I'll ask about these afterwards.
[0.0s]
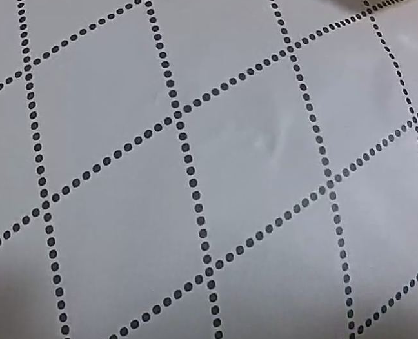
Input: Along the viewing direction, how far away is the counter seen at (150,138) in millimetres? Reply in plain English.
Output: Roughly 194 millimetres.
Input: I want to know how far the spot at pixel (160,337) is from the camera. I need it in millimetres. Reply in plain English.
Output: Its depth is about 171 millimetres.
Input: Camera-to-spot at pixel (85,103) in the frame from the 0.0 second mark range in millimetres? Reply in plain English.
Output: About 195 millimetres.
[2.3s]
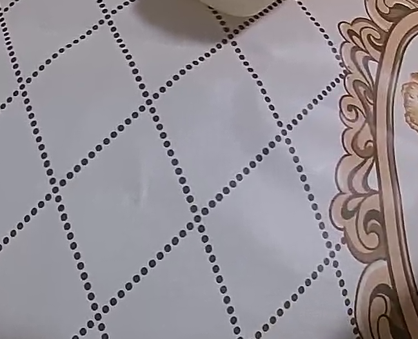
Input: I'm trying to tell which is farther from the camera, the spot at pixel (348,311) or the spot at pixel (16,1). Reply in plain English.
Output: It would be the spot at pixel (16,1).
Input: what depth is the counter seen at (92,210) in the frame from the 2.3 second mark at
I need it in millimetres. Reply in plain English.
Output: It's 221 millimetres away.
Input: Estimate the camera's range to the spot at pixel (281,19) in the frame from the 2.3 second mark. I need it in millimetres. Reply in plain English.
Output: Somewhere near 285 millimetres.
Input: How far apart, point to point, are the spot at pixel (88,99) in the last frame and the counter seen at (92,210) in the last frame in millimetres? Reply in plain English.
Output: Estimated: 75 millimetres.
